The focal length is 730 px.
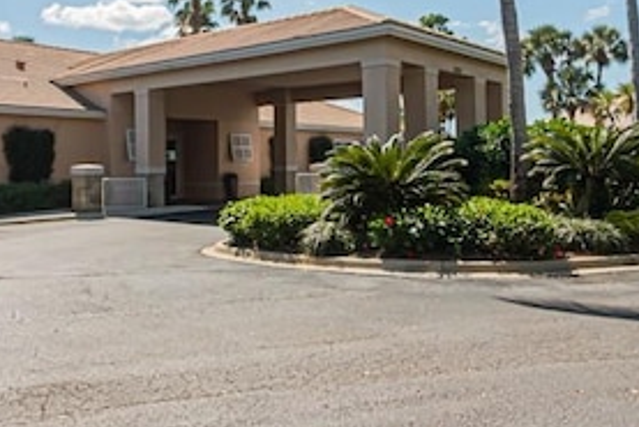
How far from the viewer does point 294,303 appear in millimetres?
8032

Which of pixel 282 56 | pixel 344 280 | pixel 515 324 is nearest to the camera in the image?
pixel 515 324

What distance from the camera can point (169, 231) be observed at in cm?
1547

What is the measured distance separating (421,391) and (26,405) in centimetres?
260

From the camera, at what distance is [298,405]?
486 cm

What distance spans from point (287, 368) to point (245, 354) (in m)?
0.53

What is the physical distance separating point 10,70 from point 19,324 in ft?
60.3

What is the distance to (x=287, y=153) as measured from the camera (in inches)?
983

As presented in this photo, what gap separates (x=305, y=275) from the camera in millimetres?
9856

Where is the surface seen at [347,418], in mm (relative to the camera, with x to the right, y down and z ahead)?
(166, 1238, 4612)

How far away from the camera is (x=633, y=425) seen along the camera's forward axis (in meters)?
4.47

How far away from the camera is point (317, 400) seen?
4.94 metres

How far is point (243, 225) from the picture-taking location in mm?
12042

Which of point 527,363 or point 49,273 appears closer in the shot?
point 527,363

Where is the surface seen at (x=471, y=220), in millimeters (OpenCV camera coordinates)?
(2126, 73, 10322)

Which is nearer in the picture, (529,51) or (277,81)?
(277,81)

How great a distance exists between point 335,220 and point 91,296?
160 inches

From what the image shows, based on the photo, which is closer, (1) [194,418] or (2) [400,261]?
(1) [194,418]

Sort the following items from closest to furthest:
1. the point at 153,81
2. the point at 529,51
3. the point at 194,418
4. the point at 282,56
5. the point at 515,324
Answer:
1. the point at 194,418
2. the point at 515,324
3. the point at 282,56
4. the point at 153,81
5. the point at 529,51

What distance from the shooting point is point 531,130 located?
1283 cm

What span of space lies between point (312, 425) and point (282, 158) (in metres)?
21.0

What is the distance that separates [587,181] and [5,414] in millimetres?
9664

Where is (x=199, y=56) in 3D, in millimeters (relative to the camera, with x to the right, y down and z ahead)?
(-3048, -3996, 18213)
